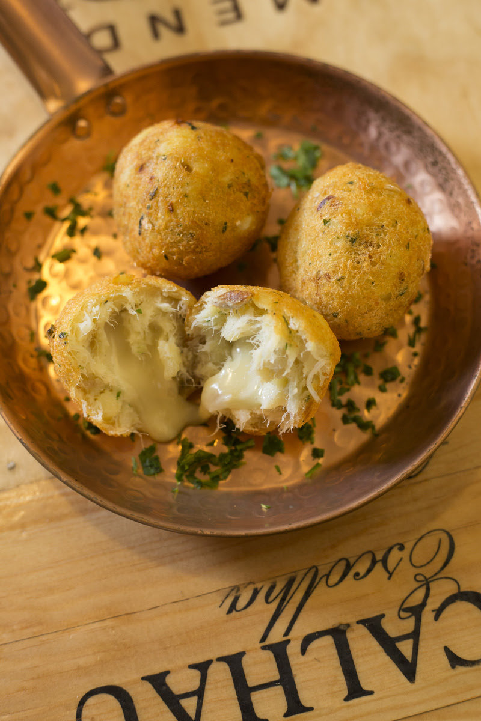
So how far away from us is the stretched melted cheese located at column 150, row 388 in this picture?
About 23.0 centimeters.
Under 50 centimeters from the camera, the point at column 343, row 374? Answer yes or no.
Yes
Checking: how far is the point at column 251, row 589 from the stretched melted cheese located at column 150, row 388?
Just about 6.6 centimeters.
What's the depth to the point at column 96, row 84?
25.8 centimeters or so.
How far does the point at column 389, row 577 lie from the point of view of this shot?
It's 23.2 centimeters away.
